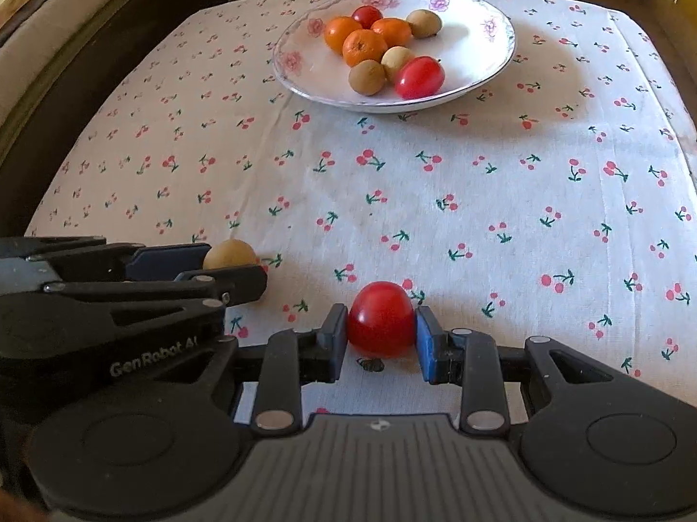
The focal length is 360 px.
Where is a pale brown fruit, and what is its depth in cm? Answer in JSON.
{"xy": [366, 77], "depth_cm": 22.7}
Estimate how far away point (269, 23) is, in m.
0.336
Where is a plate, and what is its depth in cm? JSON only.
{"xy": [473, 46], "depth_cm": 25.2}
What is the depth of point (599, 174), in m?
0.195
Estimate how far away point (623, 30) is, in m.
0.266
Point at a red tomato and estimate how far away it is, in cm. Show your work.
Location: (382, 320)
Opposite edges: (381, 281), (381, 357)
Apparent size = 357 − 281 = 76 px
Physical size ≈ 3.0 cm
Distance = focal length × physical size ÷ apparent size = 360 × 3.0 ÷ 76 = 14.2 cm
